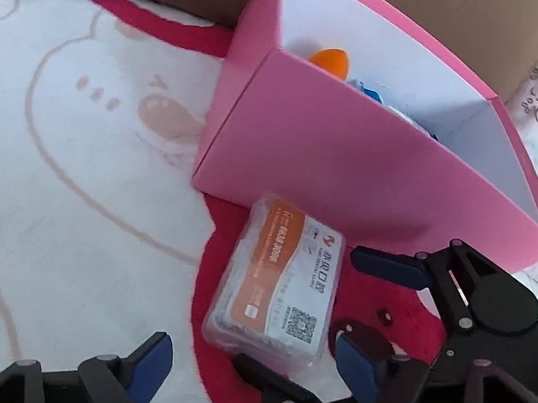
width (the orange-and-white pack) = 6.0 cm.
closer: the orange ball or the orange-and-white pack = The orange-and-white pack.
